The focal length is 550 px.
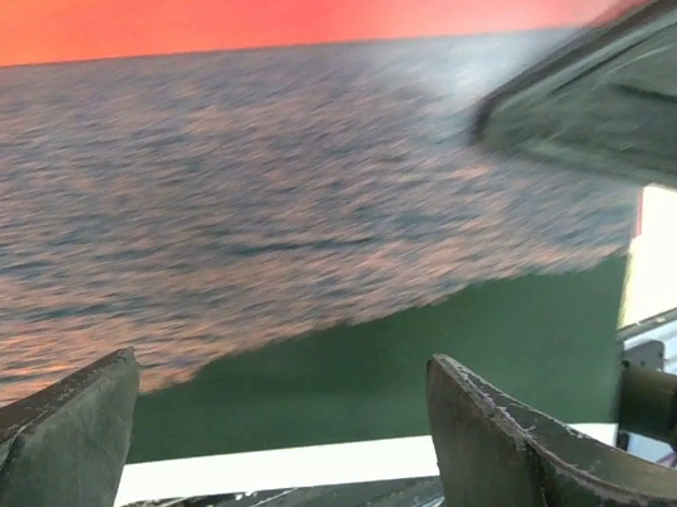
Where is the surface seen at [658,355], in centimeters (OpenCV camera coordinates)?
(34.0, 10.9, 58.7)

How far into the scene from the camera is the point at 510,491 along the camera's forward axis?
87mm

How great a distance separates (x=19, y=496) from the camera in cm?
7.9

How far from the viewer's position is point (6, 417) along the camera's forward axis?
90mm

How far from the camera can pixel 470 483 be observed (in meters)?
0.107

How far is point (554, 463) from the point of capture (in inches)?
3.00

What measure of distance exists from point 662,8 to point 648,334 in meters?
0.534

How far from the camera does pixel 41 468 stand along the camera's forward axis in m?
0.086

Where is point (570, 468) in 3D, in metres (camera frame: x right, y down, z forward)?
(0.031, 0.029, 0.073)

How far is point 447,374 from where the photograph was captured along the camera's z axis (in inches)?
4.97

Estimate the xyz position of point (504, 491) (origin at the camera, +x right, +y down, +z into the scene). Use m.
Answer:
(0.027, 0.039, 0.089)

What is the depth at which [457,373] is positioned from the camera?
0.123m

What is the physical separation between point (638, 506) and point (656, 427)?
50.8 centimetres

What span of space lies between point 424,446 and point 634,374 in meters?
0.399

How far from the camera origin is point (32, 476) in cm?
8.4

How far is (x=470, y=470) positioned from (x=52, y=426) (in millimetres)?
78
